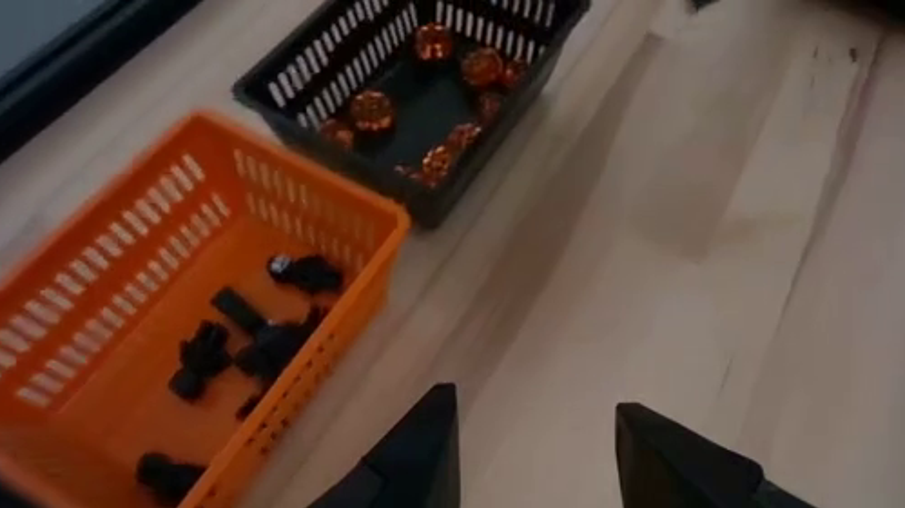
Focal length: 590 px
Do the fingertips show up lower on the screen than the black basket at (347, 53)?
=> Yes.
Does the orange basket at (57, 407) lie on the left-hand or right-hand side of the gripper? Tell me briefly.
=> Looks like left.
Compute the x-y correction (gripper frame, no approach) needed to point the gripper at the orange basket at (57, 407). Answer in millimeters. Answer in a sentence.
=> Shift 201 millimetres left and 57 millimetres down.
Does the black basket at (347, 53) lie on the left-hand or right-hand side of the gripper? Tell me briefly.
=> Looks like left.
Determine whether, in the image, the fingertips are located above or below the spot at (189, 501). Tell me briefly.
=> In the image, the fingertips are above the spot at (189, 501).
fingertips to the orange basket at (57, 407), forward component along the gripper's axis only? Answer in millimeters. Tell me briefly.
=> Roughly 120 millimetres ahead of the tips.
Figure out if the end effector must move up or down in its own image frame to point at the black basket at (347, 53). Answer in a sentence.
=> Camera frame says up.
